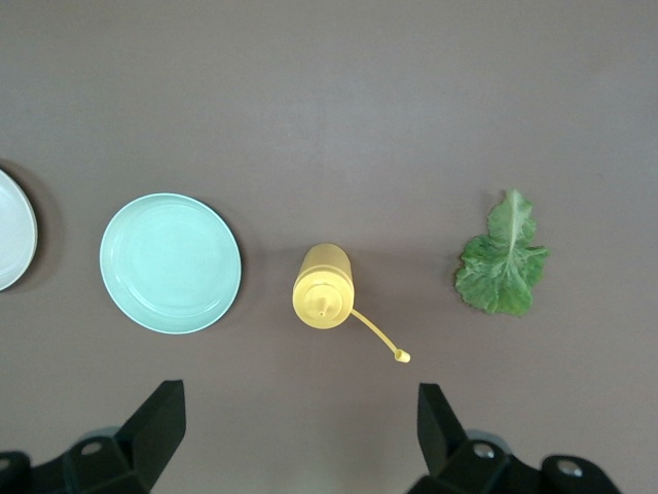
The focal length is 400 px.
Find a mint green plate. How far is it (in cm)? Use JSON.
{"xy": [170, 254], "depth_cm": 56.0}
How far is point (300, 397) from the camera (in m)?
0.598
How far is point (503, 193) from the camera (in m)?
0.534
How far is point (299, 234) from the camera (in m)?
0.554
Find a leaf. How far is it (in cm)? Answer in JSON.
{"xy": [501, 270], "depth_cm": 53.4}
